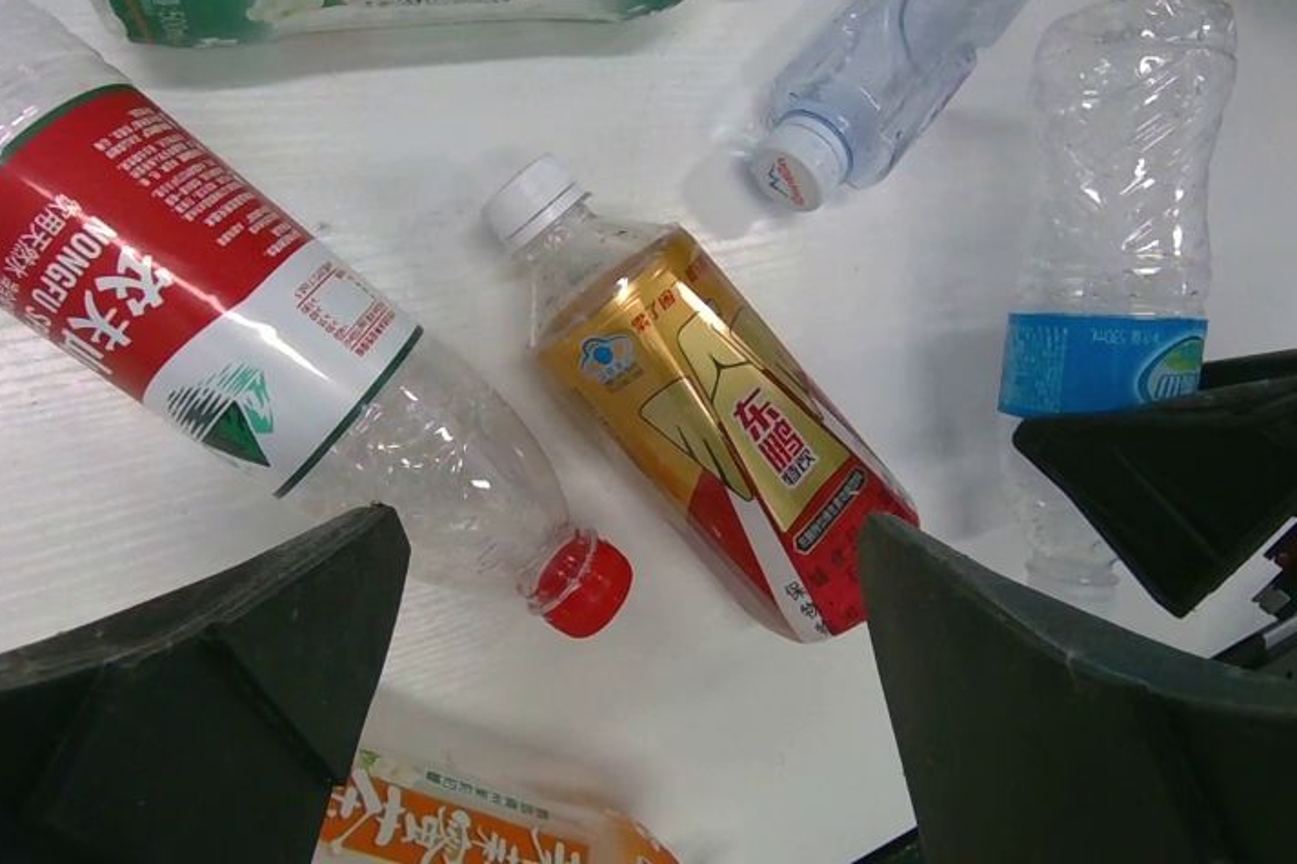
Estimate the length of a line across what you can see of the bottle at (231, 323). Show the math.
True size ≈ 5.8 cm
Opposite edges: (169, 416), (299, 223)
Size in pixels = √((299 − 169)² + (416 − 223)²) = 233 px
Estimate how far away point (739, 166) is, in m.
0.31
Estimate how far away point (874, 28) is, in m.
0.30
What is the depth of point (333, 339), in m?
0.20
